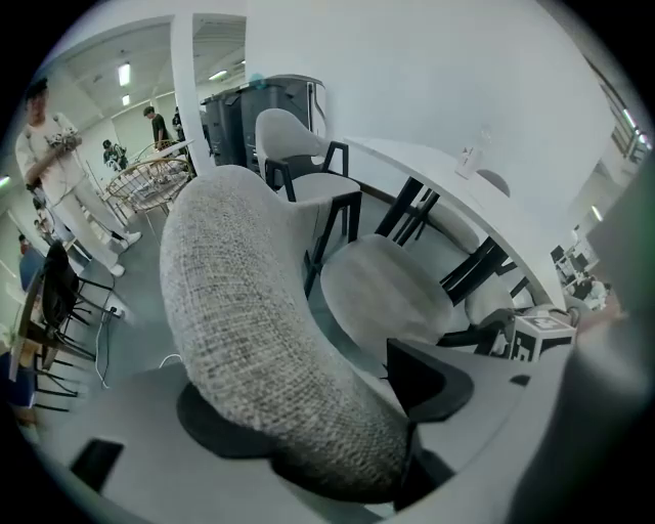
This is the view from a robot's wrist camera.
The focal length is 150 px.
**quick check: the spot at column 377, row 350 or the spot at column 440, row 236 closer to cam?**
the spot at column 377, row 350

**Taking 80 centimetres as the threshold, is the spot at column 436, row 257 beyond it from the camera? (yes/no)**
yes

**Distance of the spot at column 440, row 220 from the lens, in centimeters?**
72.7 centimetres

**am i right that the spot at column 408, row 320 is further from camera than the spot at column 428, row 150
(yes/no)**
no

